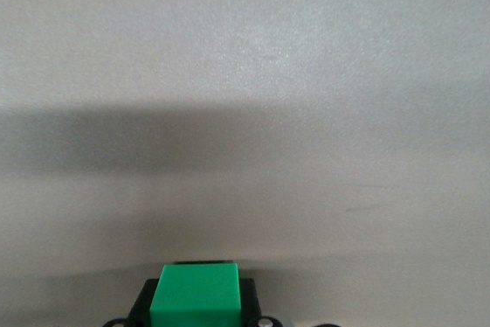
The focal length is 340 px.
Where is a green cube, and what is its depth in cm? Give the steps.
Position in the image: (196, 309)
Endpoints: (151, 322), (241, 322)
Apparent size = 241 − 151 = 90 px
True size ≈ 3.3 cm
Distance = focal length × true size ÷ apparent size = 340 × 3.3 ÷ 90 = 12.5 cm
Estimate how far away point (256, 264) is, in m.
0.161
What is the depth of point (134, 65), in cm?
13.9
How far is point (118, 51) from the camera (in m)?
0.138
